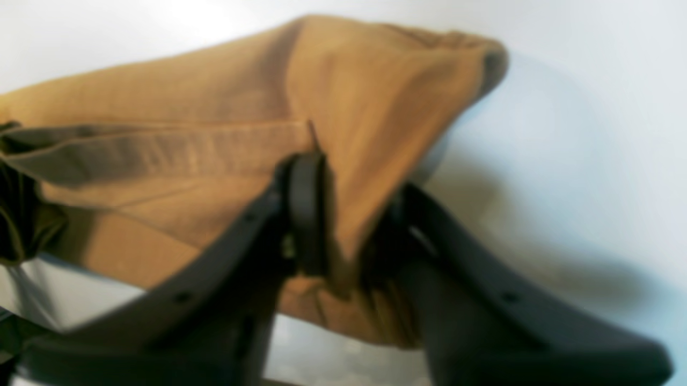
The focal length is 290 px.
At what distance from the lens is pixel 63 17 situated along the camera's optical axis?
0.167 meters

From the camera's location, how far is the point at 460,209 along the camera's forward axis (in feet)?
0.389

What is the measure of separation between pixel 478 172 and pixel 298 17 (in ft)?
0.313

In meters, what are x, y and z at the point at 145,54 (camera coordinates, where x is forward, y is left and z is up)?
(0.153, 0.104, 0.073)

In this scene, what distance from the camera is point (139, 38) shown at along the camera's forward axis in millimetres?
152

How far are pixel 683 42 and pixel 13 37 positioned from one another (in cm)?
33.4

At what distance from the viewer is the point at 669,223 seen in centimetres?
9.6

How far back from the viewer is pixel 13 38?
18.5 cm

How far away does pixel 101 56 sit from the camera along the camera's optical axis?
0.538 ft

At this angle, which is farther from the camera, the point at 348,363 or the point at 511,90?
the point at 348,363

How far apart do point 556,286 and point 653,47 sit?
0.279ft

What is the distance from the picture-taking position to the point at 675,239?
0.097 m

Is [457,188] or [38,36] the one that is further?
[38,36]

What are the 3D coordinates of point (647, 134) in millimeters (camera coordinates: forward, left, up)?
(93, -97, 19)

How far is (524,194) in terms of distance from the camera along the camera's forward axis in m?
0.109

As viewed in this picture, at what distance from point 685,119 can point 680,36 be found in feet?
0.081

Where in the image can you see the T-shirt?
(375, 80)

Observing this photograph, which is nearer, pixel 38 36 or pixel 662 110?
pixel 662 110
